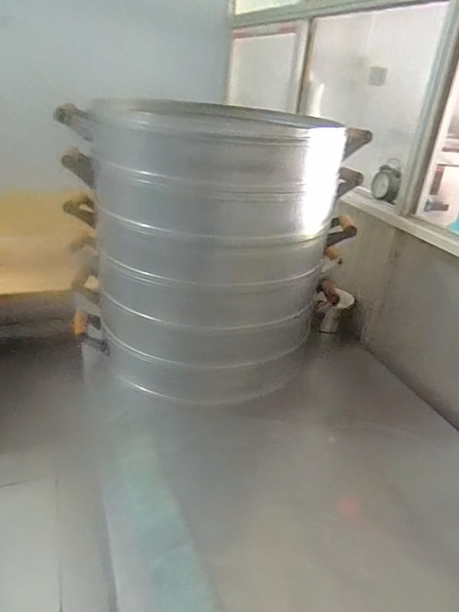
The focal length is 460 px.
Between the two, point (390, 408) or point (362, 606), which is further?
point (390, 408)

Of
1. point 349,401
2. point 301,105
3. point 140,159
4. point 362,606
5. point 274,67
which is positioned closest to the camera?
point 362,606

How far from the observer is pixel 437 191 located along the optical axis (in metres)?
2.226

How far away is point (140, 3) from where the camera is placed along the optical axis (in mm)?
2257

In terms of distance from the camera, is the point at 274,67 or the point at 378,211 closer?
the point at 378,211

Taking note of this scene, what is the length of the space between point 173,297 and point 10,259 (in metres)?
0.976

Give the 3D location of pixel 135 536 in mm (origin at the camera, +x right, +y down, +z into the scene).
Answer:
(-155, 380, 741)

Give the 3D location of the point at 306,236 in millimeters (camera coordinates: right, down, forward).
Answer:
(168, -151, 995)

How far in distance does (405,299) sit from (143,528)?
86.7 centimetres

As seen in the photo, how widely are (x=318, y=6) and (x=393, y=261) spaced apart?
0.881 meters

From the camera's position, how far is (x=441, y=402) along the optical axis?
1129 mm

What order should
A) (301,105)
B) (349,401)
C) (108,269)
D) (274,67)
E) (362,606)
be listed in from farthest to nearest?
(274,67)
(301,105)
(349,401)
(108,269)
(362,606)

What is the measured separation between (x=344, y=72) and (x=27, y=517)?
2.445 metres

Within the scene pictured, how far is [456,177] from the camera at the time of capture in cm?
219.7

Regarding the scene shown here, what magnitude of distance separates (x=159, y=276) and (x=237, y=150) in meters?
0.334

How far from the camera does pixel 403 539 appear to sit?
0.732m

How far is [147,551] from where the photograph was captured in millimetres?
713

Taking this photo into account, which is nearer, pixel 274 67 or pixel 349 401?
pixel 349 401

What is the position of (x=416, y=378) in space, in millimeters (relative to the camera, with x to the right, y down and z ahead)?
(501, 196, 1211)

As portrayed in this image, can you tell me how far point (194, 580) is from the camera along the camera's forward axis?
66.1cm

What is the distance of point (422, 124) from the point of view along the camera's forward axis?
1.084 m

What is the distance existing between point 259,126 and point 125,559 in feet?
2.617

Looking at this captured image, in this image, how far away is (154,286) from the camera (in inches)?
42.21
